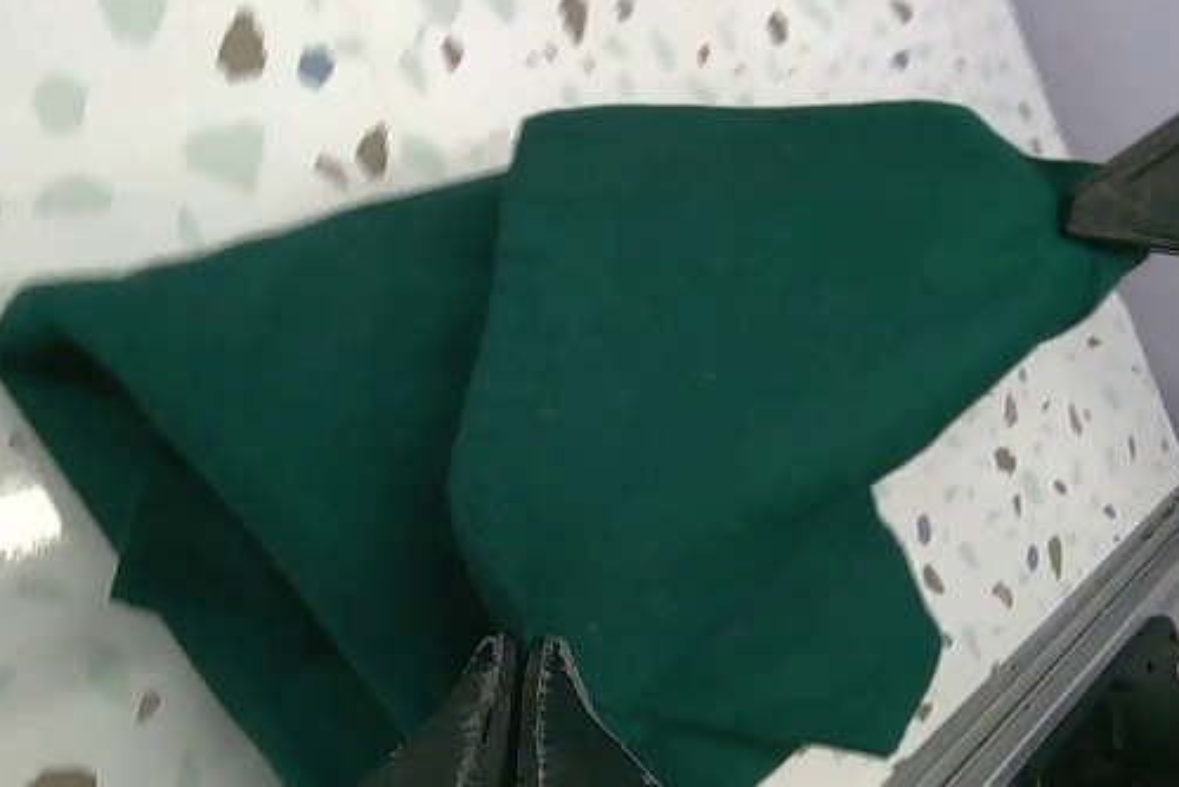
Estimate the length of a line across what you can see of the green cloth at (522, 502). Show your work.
Actual size ≈ 27.9 cm
Edge pixels: (166, 623), (1088, 311)
Size in the image = √((1088 − 166)² + (623 − 311)²) = 973 px
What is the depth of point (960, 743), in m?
0.46
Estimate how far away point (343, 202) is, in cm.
31.8
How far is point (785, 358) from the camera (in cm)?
20.7
